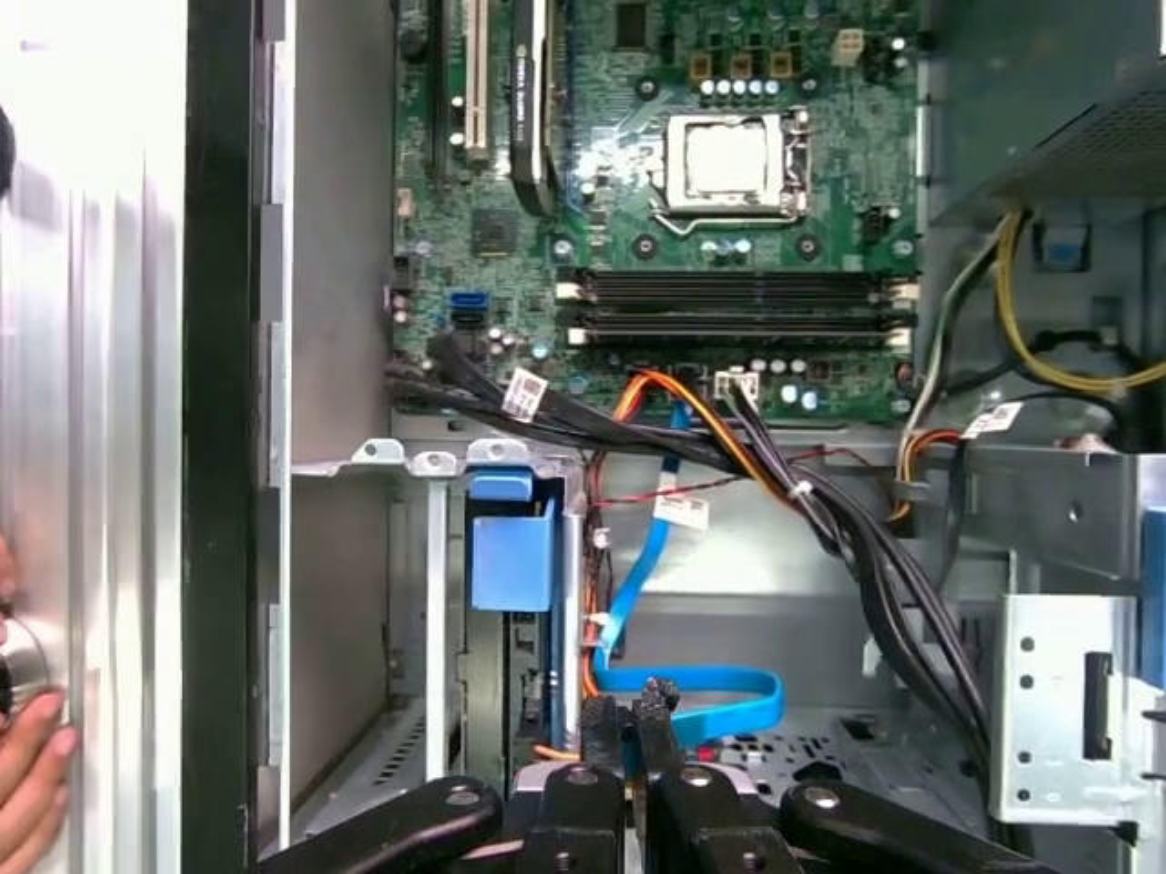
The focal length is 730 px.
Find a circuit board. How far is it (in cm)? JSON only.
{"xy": [808, 81], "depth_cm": 33.0}
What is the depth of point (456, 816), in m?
0.101
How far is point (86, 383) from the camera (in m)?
0.374
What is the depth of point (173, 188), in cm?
37.0
